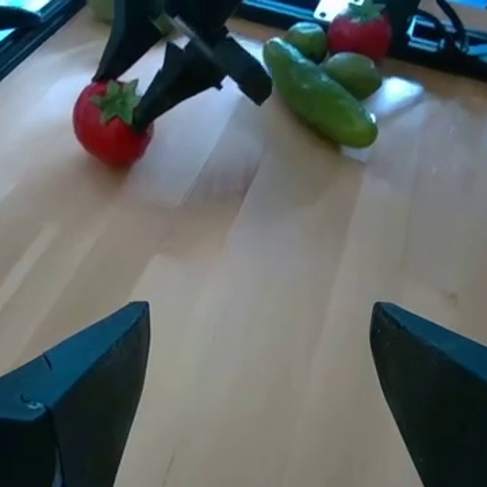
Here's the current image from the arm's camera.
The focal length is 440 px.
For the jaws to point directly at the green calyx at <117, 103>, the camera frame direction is up.
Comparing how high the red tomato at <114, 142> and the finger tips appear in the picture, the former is higher.
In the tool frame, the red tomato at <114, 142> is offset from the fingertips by 102 millimetres left, 13 millimetres up and 281 millimetres forward.
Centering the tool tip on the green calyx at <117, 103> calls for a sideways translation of 97 millimetres left.
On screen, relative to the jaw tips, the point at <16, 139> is higher.
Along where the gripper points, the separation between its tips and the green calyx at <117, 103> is 283 millimetres.
